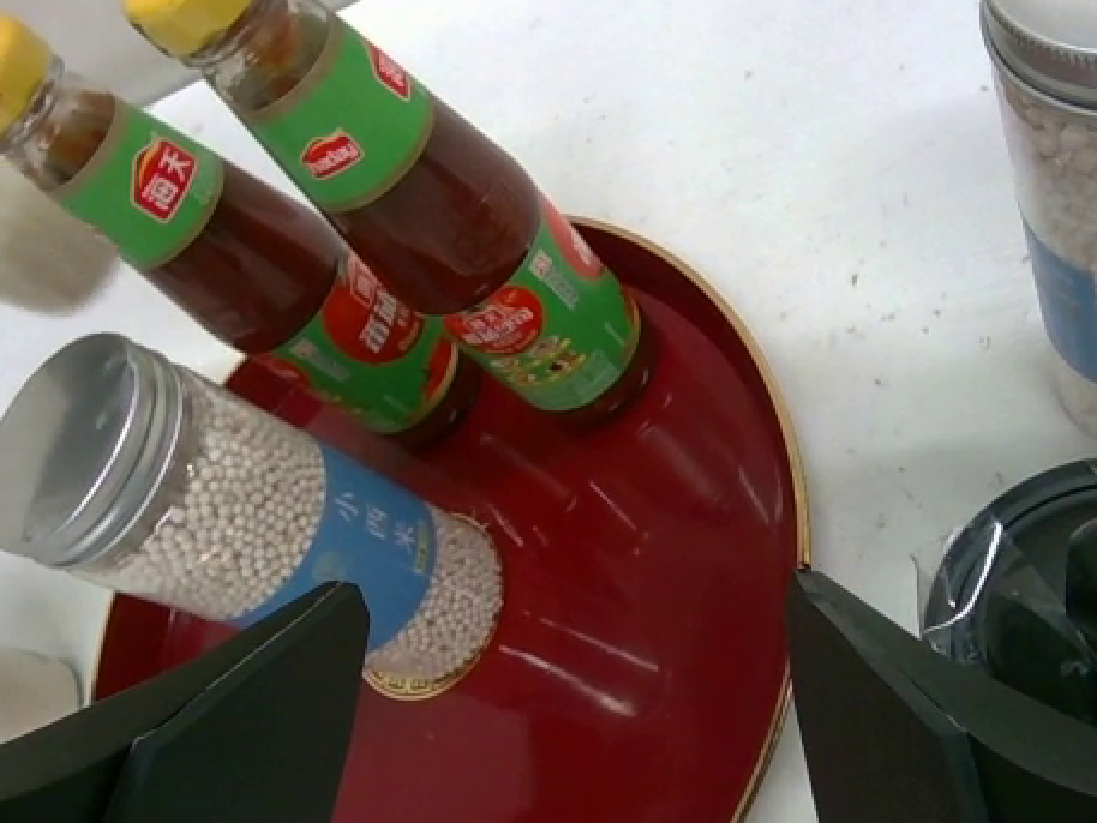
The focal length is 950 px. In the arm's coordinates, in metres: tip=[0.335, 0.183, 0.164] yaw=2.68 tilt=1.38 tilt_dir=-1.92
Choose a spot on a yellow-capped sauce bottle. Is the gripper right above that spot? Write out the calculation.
Yellow-capped sauce bottle: pixel (426, 197)
Where the gripper would land: (838, 753)
Gap right in the picture ≈ -0.053 m
Gap up in the picture ≈ 0.123 m
Picture right, in the arm's axes = (cos(yaw), sin(yaw)) = (cos(2.68), sin(2.68)) = (-0.895, 0.445)
Picture up, in the arm's axes = (-sin(yaw), cos(yaw)) = (-0.445, -0.895)
Move = gap right × picture right + gap up × picture up = -0.053 × (-0.895, 0.445) + 0.123 × (-0.445, -0.895) = (-0.007, -0.134) m
Goal = tip + move = (0.335, 0.183) + (-0.007, -0.134) = (0.328, 0.049) m
Distance to move = √((-0.007)² + (-0.134)²) = 0.134 m
Lined up (within 0.02 m)? 0.134 ≥ 0.02, so no
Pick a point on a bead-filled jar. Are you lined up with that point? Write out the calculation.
Bead-filled jar: pixel (133, 478)
Where the gripper would land: (838, 753)
Gap right in the picture ≈ -0.109 m
Gap up in the picture ≈ 0.046 m
Picture right, in the arm's axes = (cos(yaw), sin(yaw)) = (cos(2.68), sin(2.68)) = (-0.895, 0.445)
Picture up, in the arm's axes = (-sin(yaw), cos(yaw)) = (-0.445, -0.895)
Move = gap right × picture right + gap up × picture up = -0.109 × (-0.895, 0.445) + 0.046 × (-0.445, -0.895) = (0.077, -0.090) m
Goal = tip + move = (0.335, 0.183) + (0.077, -0.090) = (0.412, 0.093) m
Distance to move = √(0.077² + (-0.090)²) = 0.118 m
Lined up (within 0.02 m)? 0.118 ≥ 0.02, so no
